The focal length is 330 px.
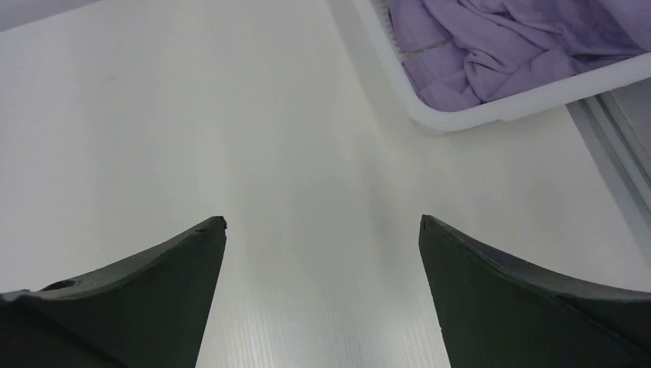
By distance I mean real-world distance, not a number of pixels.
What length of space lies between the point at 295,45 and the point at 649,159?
15.09 inches

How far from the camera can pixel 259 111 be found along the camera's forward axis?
1.244ft

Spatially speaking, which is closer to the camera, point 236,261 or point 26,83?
point 236,261

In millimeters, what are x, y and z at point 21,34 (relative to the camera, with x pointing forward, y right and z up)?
(482, -442, 222)

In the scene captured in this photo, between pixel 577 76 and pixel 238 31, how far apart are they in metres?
0.363

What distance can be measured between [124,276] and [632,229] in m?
0.392

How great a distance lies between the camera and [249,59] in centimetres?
40.2

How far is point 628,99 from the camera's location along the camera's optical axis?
0.328 m

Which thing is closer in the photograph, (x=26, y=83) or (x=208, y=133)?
(x=208, y=133)

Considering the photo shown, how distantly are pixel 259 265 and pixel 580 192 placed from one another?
311mm

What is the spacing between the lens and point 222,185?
36.0cm

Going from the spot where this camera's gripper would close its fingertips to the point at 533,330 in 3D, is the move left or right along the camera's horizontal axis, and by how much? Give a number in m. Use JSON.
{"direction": "right", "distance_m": 0.045}

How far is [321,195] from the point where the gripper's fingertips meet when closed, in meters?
0.191

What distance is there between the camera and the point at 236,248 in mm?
338

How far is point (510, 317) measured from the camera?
0.252 ft

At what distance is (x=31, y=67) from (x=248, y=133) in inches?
13.83

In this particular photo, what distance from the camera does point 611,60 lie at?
294mm

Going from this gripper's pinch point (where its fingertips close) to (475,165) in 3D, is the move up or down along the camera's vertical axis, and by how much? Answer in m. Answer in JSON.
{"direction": "up", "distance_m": 0.037}

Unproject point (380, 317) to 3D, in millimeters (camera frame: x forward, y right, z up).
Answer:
(299, 51, -119)

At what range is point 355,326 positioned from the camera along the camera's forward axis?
300mm

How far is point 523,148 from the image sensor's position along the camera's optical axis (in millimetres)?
322

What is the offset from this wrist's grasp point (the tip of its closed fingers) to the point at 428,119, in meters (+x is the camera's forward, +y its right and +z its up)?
(0.084, 0.075, 0.064)

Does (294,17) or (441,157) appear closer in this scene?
(441,157)

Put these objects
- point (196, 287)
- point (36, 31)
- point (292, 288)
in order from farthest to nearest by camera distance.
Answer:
point (36, 31) → point (292, 288) → point (196, 287)

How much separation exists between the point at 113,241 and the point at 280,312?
0.672ft

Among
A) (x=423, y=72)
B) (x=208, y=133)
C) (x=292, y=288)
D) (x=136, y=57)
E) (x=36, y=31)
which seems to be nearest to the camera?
(x=292, y=288)

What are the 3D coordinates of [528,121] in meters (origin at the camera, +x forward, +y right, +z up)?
(0.329, 0.204, 0.064)
